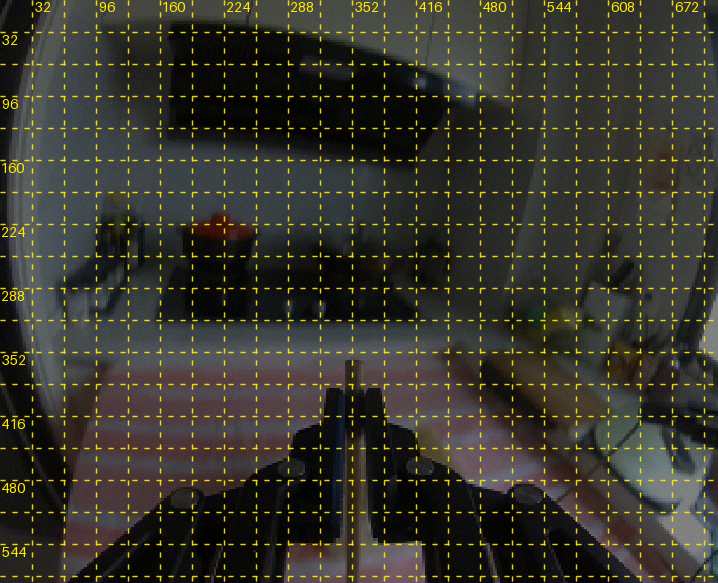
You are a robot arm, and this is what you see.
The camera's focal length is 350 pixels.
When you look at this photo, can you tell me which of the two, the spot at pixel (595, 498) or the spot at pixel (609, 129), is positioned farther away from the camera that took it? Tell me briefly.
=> The spot at pixel (609, 129) lies farther out.
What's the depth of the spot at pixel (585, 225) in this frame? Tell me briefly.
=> Depth: 0.943 m.
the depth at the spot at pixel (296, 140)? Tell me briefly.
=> Around 1.048 m.
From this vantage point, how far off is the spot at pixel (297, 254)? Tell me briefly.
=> Estimated at 1.270 m.
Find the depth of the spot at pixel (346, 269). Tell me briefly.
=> About 0.976 m.
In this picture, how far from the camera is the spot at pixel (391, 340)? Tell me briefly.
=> Around 0.848 m.
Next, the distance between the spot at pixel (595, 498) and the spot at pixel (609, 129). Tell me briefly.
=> Roughly 1.053 m in a straight line.
